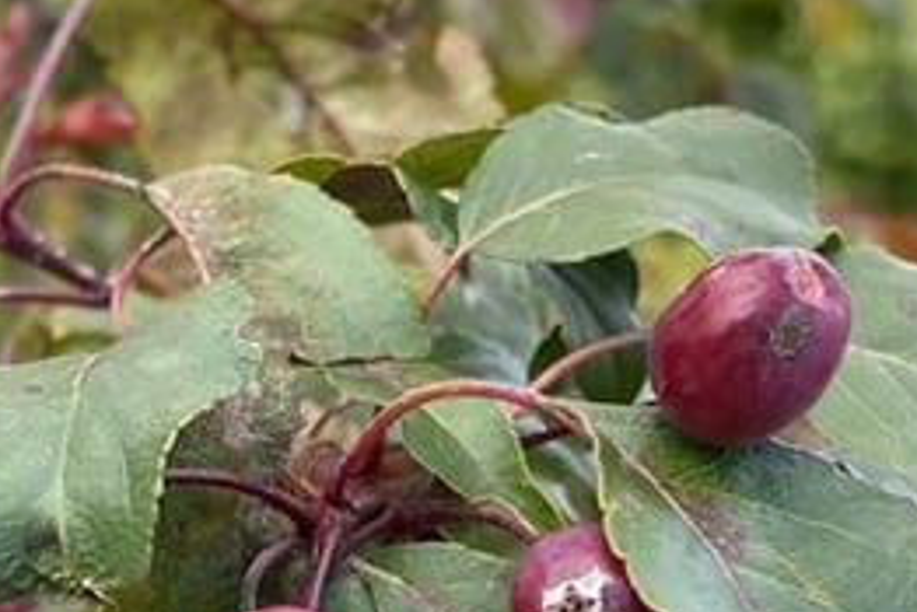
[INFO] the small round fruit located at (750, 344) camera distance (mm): 196
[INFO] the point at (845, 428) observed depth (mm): 211
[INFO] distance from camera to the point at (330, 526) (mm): 213
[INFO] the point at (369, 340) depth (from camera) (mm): 211
